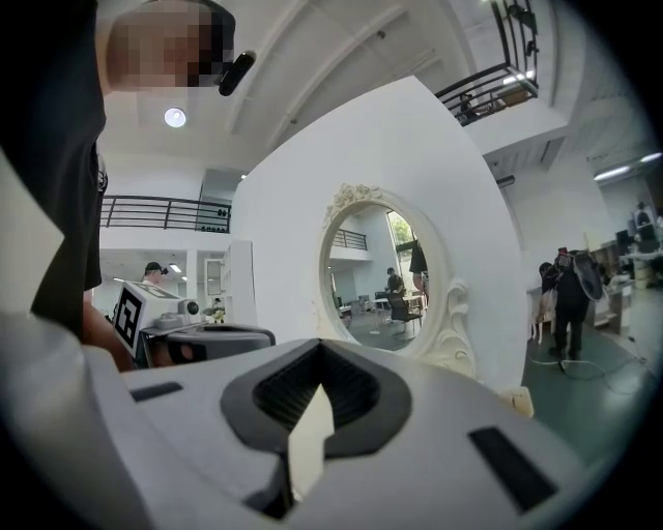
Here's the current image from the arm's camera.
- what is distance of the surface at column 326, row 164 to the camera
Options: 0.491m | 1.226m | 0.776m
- 0.776m
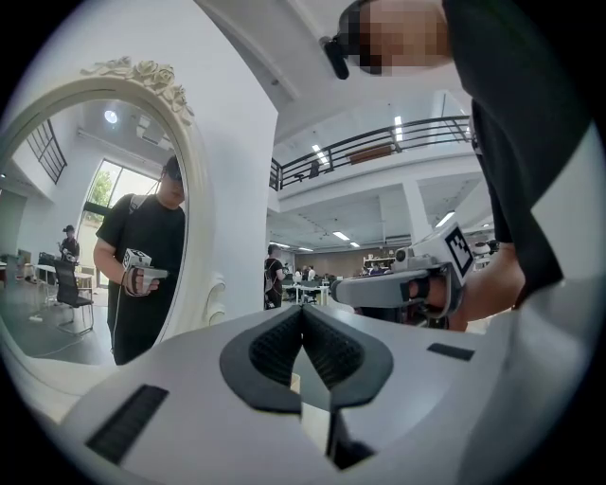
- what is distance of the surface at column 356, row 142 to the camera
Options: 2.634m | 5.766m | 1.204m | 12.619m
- 2.634m
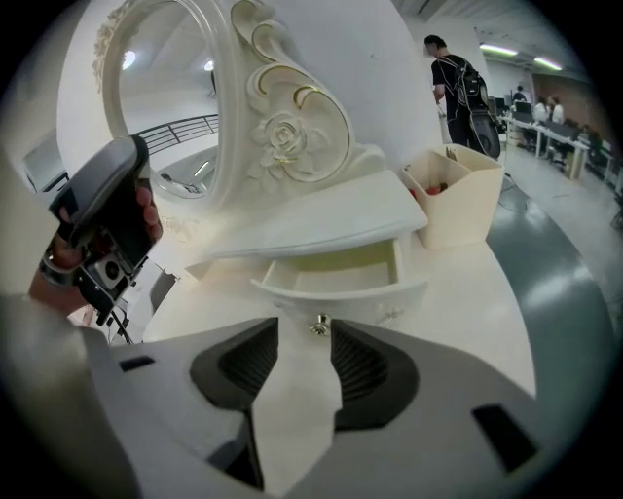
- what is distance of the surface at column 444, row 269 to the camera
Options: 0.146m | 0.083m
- 0.146m
